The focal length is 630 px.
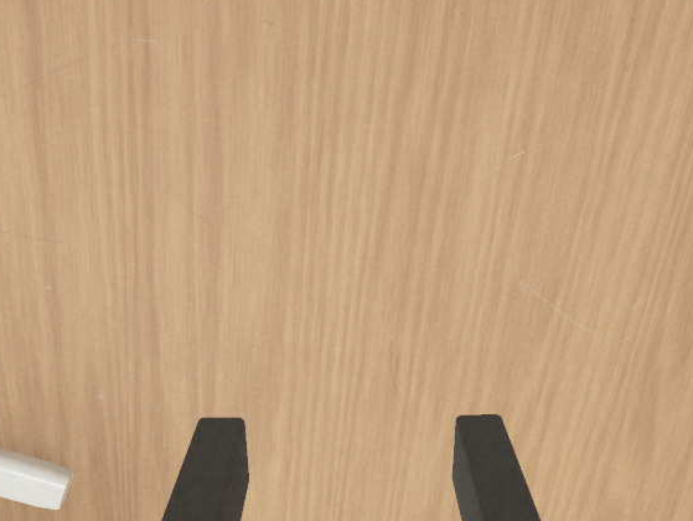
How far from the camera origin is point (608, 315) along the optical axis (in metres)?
0.187

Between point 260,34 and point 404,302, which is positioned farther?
point 404,302

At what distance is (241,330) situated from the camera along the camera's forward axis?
0.185m

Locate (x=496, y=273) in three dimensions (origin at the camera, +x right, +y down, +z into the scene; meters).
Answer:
(0.043, 0.004, 0.181)

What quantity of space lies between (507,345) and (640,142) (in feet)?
0.223

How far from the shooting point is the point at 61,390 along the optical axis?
0.628 feet

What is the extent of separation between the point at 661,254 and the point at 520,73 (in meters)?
0.068

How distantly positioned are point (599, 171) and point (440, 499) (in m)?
0.117

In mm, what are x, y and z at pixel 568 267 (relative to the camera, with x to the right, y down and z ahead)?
(64, 2, 181)

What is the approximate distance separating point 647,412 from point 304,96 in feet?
0.475

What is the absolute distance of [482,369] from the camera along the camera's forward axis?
192 millimetres

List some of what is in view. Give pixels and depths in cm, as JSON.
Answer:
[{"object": "plug", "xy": [15, 475], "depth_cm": 19.2}]

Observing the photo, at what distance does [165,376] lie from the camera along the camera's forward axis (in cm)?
19.1

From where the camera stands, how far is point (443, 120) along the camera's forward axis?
0.165 meters

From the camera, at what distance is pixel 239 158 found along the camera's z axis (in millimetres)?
167

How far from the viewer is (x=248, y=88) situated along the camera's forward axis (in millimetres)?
161
